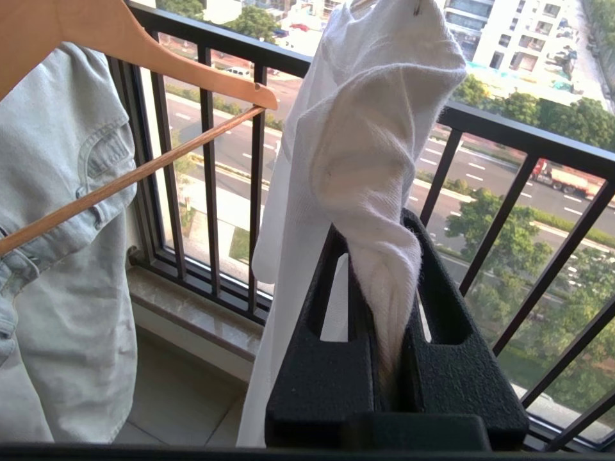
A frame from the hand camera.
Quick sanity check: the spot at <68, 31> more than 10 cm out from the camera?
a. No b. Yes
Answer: b.
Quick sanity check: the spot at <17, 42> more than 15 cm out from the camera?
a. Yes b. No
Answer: a.
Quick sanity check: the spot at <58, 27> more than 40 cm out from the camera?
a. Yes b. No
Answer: b.
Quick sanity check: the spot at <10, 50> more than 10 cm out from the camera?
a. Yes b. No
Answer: a.
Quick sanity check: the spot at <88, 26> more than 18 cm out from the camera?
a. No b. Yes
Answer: b.
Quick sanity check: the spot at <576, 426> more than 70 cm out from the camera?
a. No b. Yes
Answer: b.
